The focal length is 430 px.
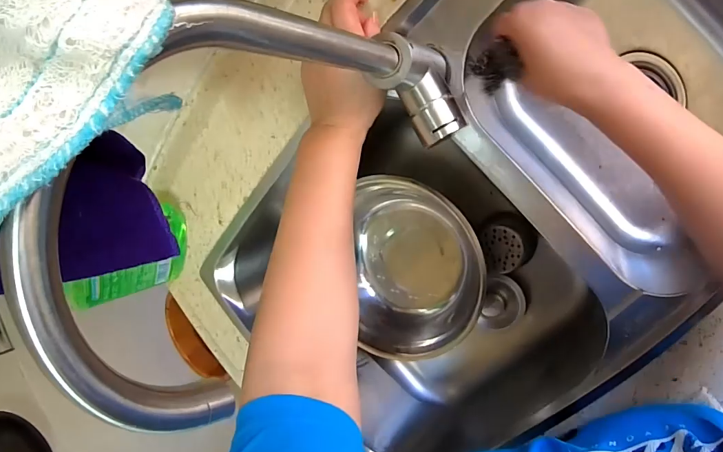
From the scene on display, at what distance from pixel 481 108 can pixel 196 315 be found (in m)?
0.463

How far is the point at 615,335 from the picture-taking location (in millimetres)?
322

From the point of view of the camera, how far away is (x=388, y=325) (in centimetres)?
55.3

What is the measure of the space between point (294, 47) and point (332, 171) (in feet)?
0.463

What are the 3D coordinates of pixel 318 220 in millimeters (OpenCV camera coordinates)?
(-31, -4, 312)

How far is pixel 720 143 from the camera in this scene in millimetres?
193

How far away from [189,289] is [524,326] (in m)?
0.450

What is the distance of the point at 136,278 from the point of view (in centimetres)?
47.3

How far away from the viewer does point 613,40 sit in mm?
377

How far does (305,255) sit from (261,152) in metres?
0.189

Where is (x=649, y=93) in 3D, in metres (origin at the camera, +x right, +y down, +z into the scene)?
(0.184, -0.082, 0.217)

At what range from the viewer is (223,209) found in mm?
494

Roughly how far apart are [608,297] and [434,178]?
28.3 cm

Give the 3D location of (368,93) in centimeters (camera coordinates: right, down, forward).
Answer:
(0.4, -10.8, 33.6)

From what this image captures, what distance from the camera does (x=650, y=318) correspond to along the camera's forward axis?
0.304m

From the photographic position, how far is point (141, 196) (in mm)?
217

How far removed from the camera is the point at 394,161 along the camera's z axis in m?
0.548
